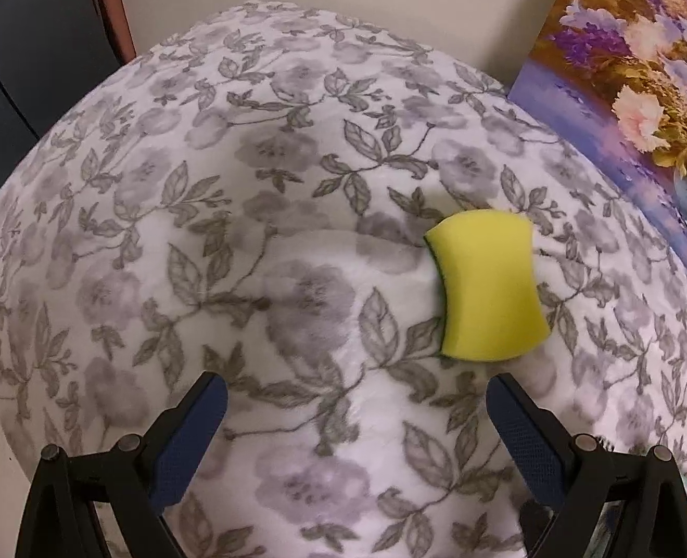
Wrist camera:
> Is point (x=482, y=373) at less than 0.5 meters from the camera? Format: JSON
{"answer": true}
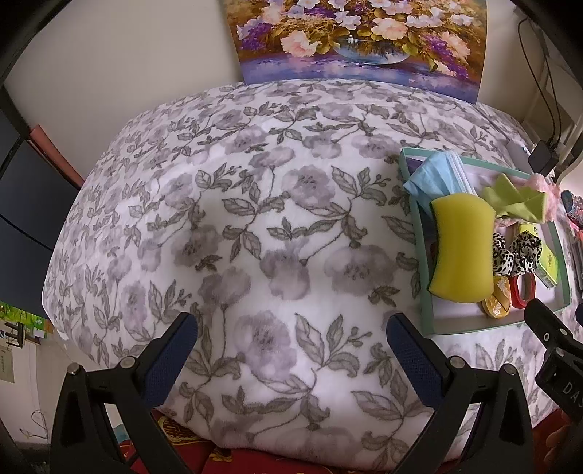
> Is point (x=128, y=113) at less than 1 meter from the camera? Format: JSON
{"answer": true}
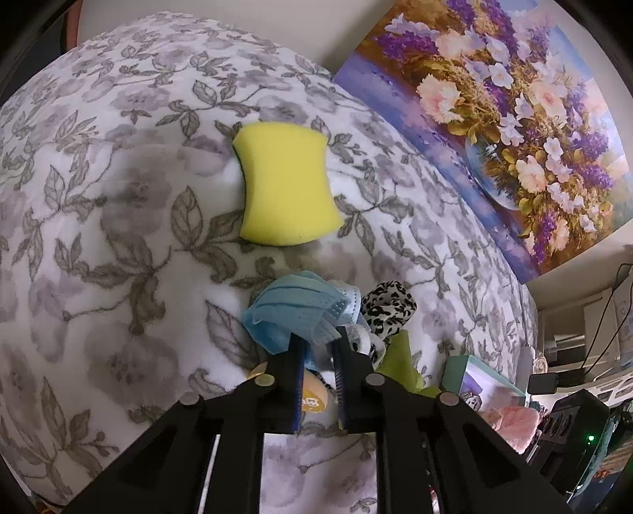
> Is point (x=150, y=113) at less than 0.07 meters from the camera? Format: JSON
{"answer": false}
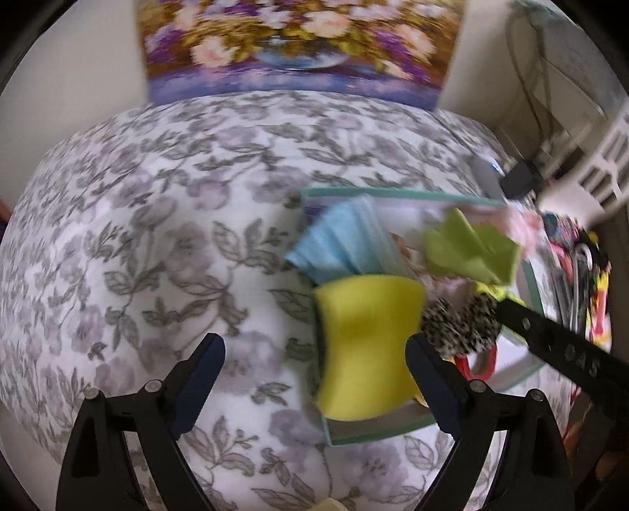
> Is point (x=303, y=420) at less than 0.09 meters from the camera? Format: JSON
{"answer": false}
